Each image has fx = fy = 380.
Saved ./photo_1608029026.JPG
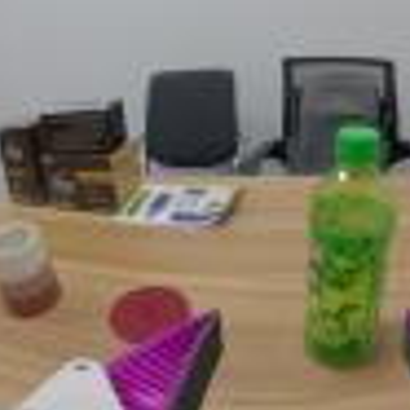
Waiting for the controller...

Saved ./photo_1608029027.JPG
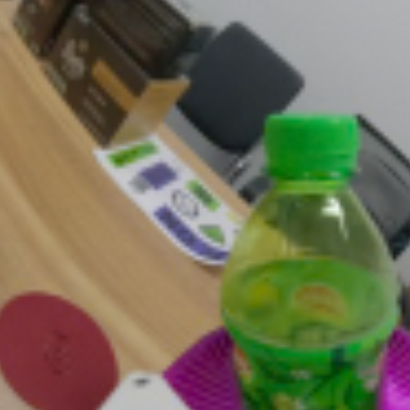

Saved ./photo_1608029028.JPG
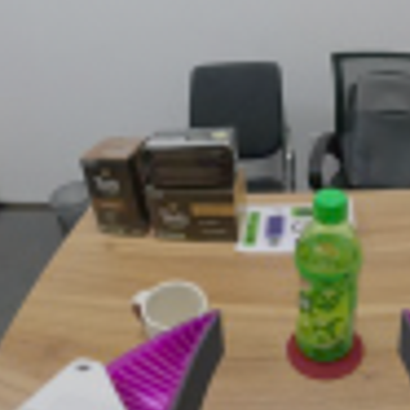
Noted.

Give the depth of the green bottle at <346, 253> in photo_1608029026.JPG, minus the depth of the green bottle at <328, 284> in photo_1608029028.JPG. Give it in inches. -3.4 inches
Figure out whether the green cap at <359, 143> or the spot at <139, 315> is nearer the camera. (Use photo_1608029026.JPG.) the green cap at <359, 143>
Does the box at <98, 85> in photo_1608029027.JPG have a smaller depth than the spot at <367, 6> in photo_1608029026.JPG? yes
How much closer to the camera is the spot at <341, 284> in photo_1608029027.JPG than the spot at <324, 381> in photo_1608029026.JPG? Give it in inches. 8.0 inches
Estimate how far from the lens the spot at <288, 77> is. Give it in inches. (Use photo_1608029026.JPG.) ~50.6 inches
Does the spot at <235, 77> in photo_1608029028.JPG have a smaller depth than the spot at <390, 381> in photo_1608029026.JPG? no
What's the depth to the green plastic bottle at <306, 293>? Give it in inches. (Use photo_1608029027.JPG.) ~3.5 inches
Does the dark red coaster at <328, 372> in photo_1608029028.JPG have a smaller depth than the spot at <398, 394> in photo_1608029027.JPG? no
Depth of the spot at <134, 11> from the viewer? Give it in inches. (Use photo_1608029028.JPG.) ~64.2 inches
